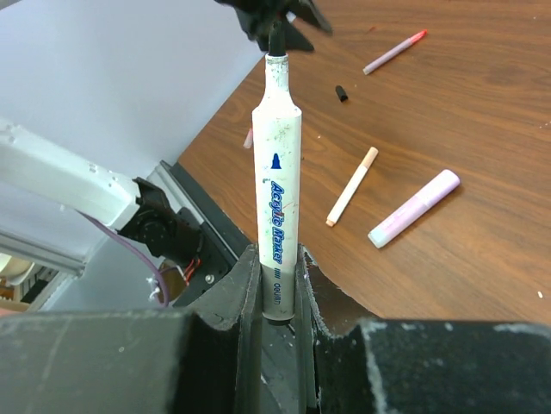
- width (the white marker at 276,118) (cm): 1.3
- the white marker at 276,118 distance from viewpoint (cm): 8.7
